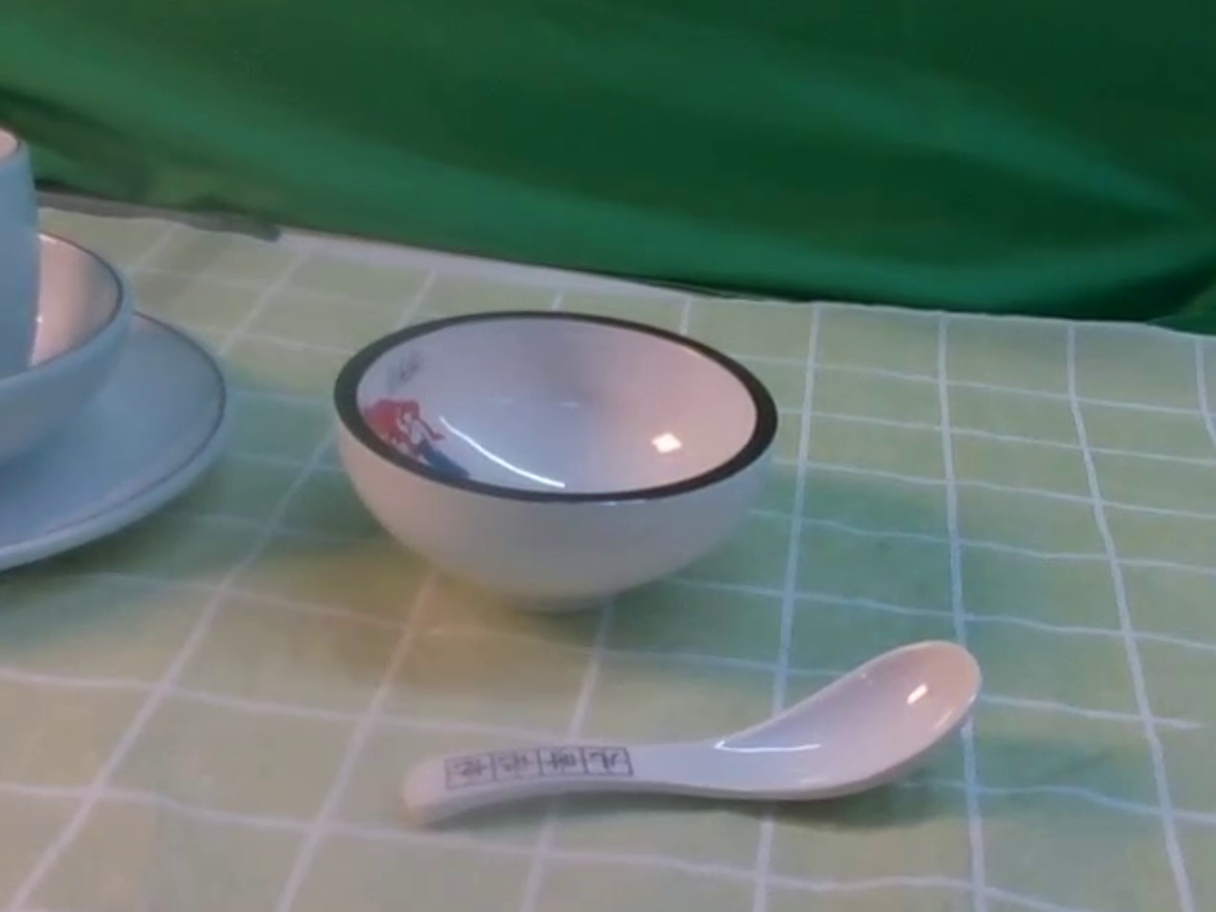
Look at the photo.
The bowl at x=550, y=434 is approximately 4 inches in width.
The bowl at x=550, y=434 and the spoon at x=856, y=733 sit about 5 inches from each other.
